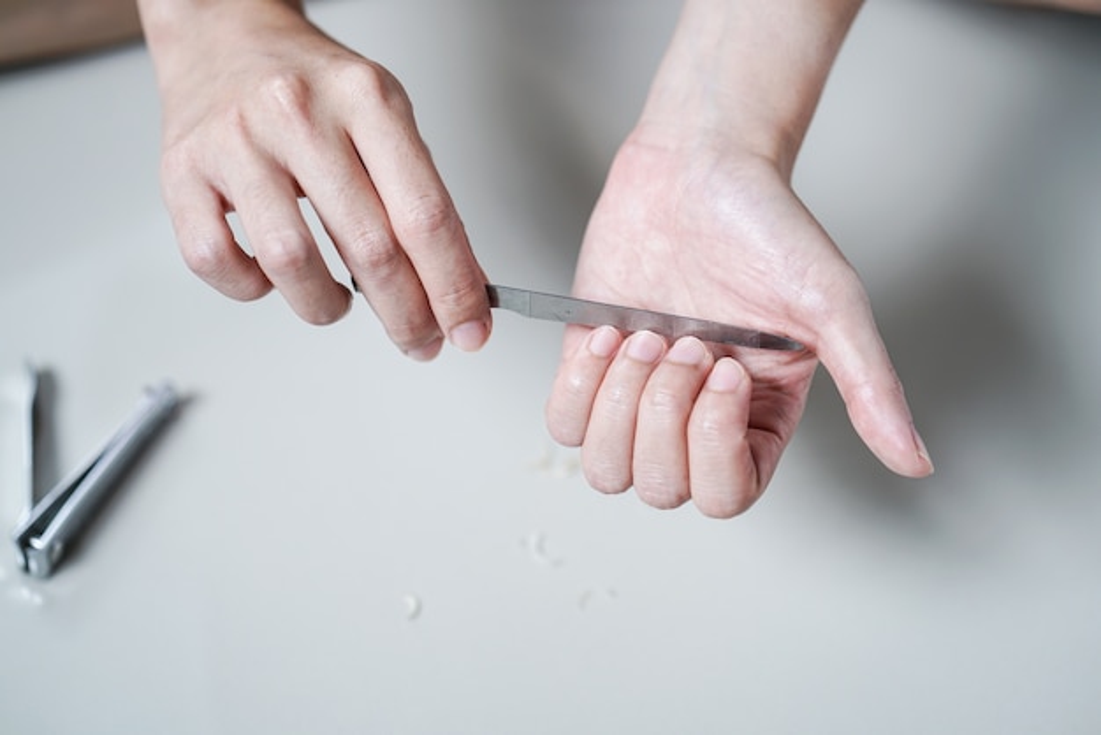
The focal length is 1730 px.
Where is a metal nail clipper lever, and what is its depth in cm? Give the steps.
Position in the image: (85, 482)
Edge pixels: (20, 565), (166, 384)
Size in pixels = sqrt((166 - 20)^2 + (565 - 384)^2) = 233 px
True size ≈ 6.8 cm
Depth = focal length * true size / size in pixels = 1730 * 6.8 / 233 = 50.5 cm
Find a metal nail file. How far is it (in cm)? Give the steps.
Position in the image: (630, 319)
Edge pixels: (486, 291), (802, 347)
Size in pixels = sqrt((802 - 486)^2 + (347 - 291)^2) = 321 px
True size ≈ 8.4 cm
Depth = focal length * true size / size in pixels = 1730 * 8.4 / 321 = 45.3 cm
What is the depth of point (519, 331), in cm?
56.2
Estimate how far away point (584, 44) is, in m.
0.631
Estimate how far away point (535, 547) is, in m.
0.509
